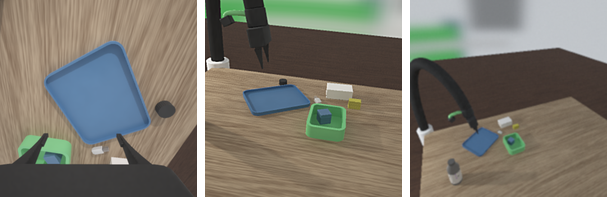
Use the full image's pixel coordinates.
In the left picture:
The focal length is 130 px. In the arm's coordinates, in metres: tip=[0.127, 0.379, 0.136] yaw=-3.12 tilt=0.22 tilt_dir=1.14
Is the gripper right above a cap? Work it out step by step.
Cap: at (165, 109)
Going straight down, the gripper lands at: (88, 88)
Offset right in the picture ~ 0.142 m
Offset up in the picture ~ -0.027 m
Picture right, in the arm's axes = (cos(yaw), sin(yaw)) = (cos(-3.12), sin(-3.12)) = (-1.000, -0.022)
Picture up, in the arm's axes = (-sin(yaw), cos(yaw)) = (0.022, -1.000)
Move = offset right * picture right + offset up * picture up = 0.142 * (-1.000, -0.022) + (-0.027) * (0.022, -1.000) = (-0.143, 0.024) m
Target = tip + move = (0.127, 0.379) + (-0.143, 0.024) = (-0.016, 0.403) m
Length of the move = sqrt((-0.143)**2 + 0.024**2) = 0.145 m
Lined up (within 0.02 m)? 0.145 >= 0.02, so no
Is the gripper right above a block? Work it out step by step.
Block: at (52, 158)
Going straight down, the gripper lands at: (88, 88)
Offset right in the picture ~ -0.080 m
Offset up in the picture ~ -0.169 m
Picture right, in the arm's axes = (cos(yaw), sin(yaw)) = (cos(-3.12), sin(-3.12)) = (-1.000, -0.022)
Picture up, in the arm's axes = (-sin(yaw), cos(yaw)) = (0.022, -1.000)
Move = offset right * picture right + offset up * picture up = -0.080 * (-1.000, -0.022) + (-0.169) * (0.022, -1.000) = (0.076, 0.171) m
Target = tip + move = (0.127, 0.379) + (0.076, 0.171) = (0.203, 0.550) m
Length of the move = sqrt(0.076**2 + 0.171**2) = 0.187 m
Lined up (within 0.02 m)? 0.187 >= 0.02, so no
